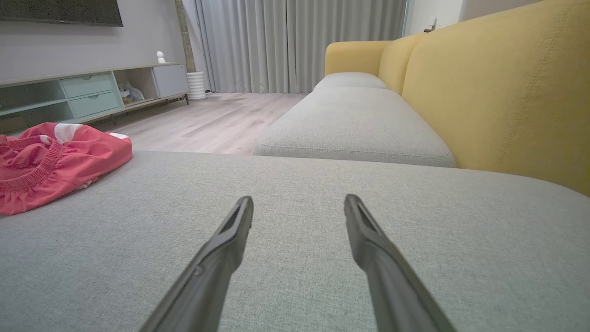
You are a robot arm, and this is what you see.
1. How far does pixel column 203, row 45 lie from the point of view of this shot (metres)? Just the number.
3.58
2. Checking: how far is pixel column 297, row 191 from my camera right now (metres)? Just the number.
0.31
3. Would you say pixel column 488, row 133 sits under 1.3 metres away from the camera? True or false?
true
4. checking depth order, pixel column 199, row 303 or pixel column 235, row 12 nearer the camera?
pixel column 199, row 303
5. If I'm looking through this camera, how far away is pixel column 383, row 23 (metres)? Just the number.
3.00
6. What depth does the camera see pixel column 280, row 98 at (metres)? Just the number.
3.17
